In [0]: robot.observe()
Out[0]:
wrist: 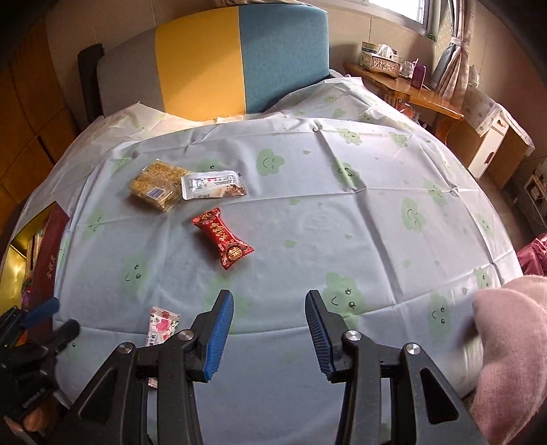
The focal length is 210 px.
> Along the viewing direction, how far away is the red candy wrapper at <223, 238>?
9.0 in
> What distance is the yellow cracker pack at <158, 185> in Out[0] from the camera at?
10.9 in
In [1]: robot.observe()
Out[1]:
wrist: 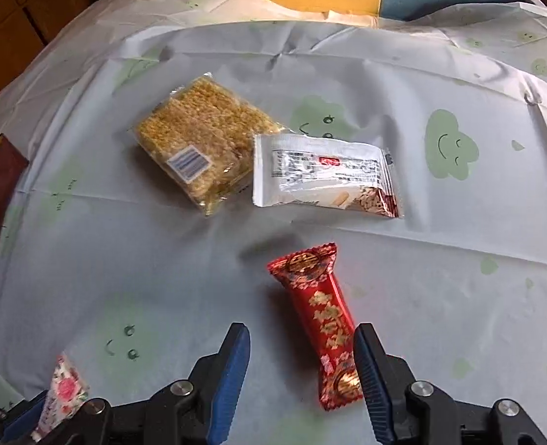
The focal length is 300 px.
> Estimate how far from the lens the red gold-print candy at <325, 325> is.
5.3 in
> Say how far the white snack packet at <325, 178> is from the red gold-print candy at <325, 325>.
3.2 in
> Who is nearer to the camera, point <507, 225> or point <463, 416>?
point <463, 416>
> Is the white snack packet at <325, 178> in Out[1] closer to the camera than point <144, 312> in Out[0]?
yep
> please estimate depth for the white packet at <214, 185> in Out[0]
10.8 in
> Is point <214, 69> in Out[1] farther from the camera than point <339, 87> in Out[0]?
nope
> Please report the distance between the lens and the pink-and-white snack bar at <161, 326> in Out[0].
7.0 in
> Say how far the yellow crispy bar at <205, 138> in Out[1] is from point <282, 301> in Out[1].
4.5 in
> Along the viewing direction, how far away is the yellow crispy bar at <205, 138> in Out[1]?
7.5 in
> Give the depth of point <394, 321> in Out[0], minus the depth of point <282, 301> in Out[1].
1.0 in
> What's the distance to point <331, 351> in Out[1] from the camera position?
5.1 in
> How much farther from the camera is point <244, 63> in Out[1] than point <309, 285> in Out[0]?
1.5 in
